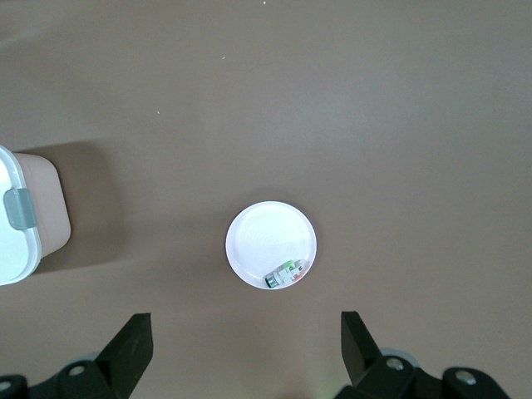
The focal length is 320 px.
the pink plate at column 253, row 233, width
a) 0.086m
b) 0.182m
b)
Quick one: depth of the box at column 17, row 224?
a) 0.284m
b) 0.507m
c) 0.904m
b)
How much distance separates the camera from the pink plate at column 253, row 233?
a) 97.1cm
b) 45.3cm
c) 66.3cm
c)
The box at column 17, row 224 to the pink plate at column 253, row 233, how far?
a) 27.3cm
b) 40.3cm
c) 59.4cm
b)
